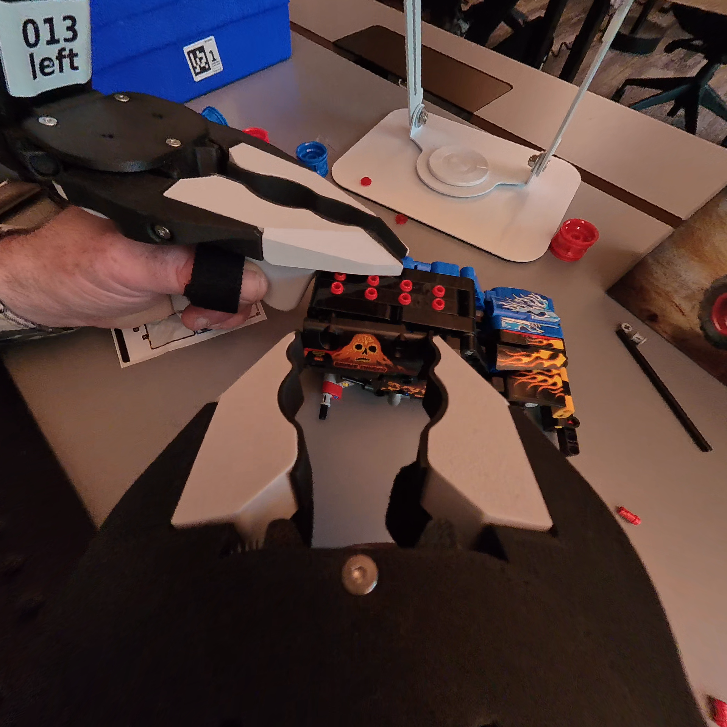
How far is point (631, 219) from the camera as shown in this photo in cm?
29.7

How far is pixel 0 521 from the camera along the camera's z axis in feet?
0.518

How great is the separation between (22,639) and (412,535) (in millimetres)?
188

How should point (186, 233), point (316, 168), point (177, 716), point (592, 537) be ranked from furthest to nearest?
point (316, 168) → point (186, 233) → point (592, 537) → point (177, 716)

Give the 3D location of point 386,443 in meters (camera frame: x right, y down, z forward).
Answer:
(0.015, 0.052, 0.199)

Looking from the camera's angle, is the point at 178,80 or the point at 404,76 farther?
the point at 404,76

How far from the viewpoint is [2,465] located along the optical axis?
0.564ft

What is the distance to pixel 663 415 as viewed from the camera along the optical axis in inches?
8.31

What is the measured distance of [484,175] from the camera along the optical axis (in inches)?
11.92

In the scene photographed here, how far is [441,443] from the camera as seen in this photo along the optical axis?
7.8cm

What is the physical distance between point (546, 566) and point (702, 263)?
0.256m

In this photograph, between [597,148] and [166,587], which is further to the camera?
[597,148]

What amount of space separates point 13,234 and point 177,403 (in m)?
0.119

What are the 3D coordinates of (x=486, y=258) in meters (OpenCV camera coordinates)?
(0.110, -0.094, 0.271)

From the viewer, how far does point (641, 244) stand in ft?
0.927

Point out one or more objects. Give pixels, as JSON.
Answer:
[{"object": "worktop", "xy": [590, 472]}]

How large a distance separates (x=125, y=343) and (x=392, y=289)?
206 mm

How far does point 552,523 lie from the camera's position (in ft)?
0.200
